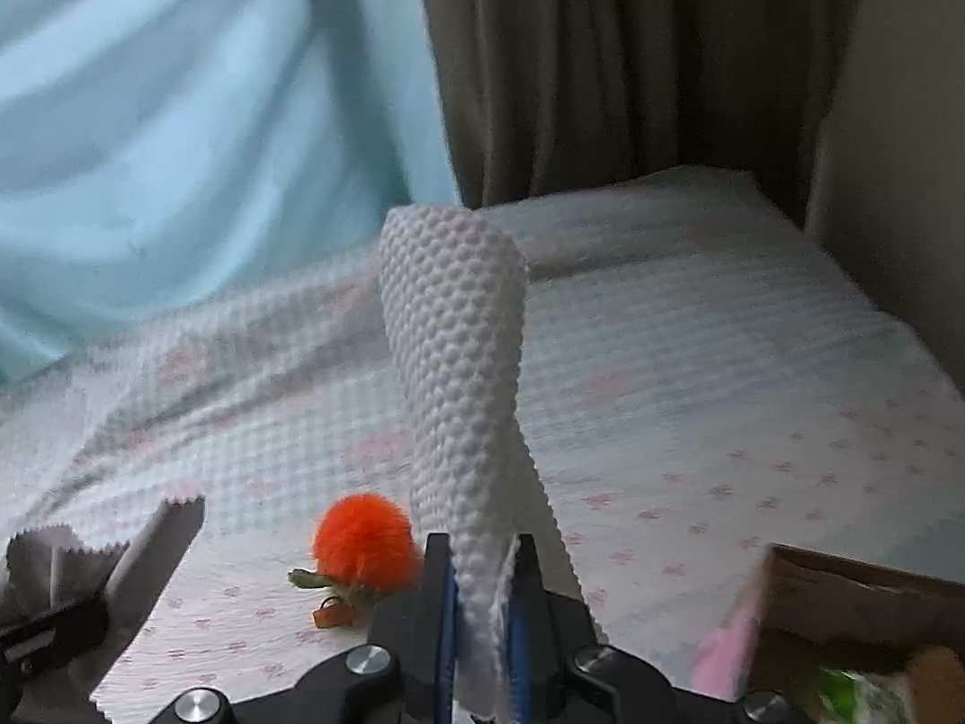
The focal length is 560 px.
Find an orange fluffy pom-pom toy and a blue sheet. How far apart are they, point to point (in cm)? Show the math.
Orange fluffy pom-pom toy: pixel (366, 546), depth ≈ 34.9 cm
Blue sheet: pixel (196, 100), depth ≈ 64.7 cm
Gap across the image ≈ 63.8 cm
Depth gap = 64.7 − 34.9 = 29.8 cm
Distance = √(gap across the image² + depth gap²) = √(63.8² + 29.8²) = 70.4 cm
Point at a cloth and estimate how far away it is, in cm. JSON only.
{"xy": [636, 2], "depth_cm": 53.4}
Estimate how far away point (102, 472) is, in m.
0.496
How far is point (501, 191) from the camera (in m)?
0.687
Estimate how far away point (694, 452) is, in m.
0.405
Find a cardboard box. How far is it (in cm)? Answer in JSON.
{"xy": [816, 612], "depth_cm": 26.9}
